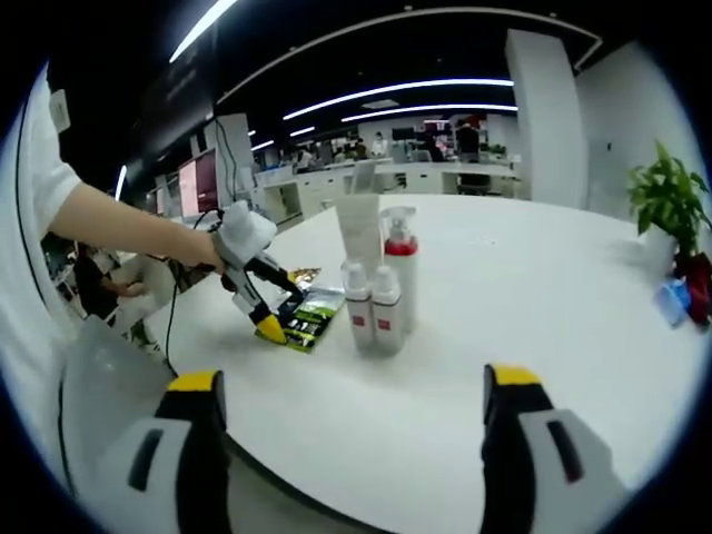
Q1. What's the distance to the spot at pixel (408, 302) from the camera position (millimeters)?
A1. Somewhere near 284 mm.

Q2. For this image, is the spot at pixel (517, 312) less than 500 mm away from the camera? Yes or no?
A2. Yes.

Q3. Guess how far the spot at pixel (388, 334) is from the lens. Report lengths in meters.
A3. About 0.263 m.

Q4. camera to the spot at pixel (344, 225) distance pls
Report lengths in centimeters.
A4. The spot at pixel (344, 225) sits about 28.5 cm away.

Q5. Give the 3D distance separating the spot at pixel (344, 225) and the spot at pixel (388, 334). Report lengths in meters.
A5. approx 0.142 m

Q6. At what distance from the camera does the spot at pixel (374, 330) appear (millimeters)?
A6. Around 273 mm.

